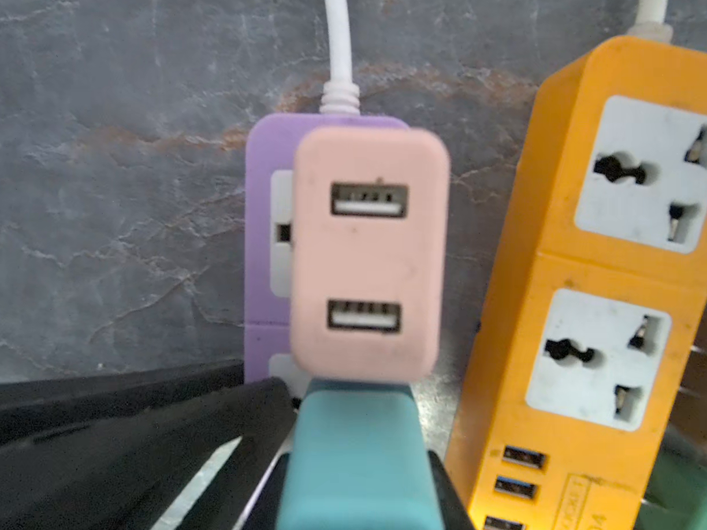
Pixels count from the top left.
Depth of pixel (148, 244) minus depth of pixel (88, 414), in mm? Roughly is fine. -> approx. 47mm
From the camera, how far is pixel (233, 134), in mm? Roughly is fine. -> approx. 137mm
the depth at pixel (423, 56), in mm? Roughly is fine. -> approx. 131mm
